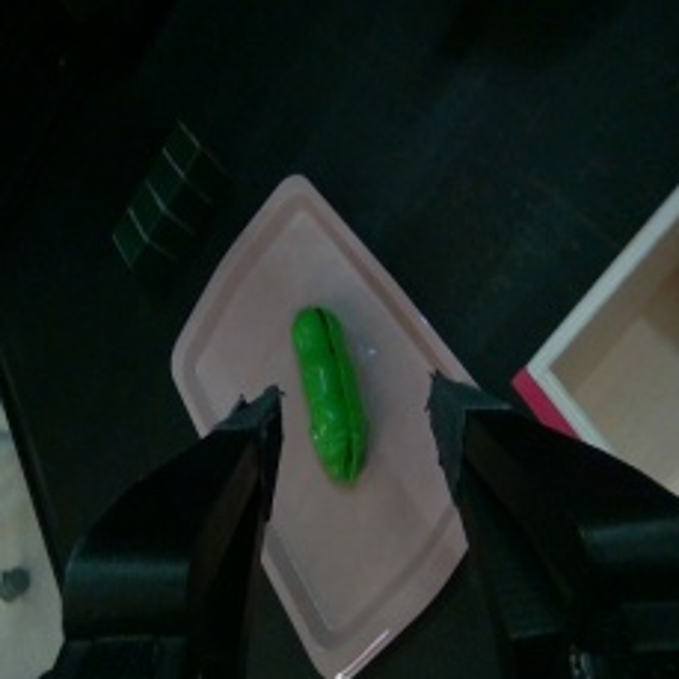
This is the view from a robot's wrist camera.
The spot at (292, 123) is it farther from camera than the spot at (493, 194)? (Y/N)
Y.
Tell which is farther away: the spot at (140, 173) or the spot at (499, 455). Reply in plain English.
The spot at (140, 173), it's more distant.
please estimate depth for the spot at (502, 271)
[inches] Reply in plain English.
The depth is 10.9 inches.
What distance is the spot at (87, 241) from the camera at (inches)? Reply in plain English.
19.6 inches or so.
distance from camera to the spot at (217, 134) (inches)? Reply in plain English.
The spot at (217, 134) sits about 17.1 inches away.
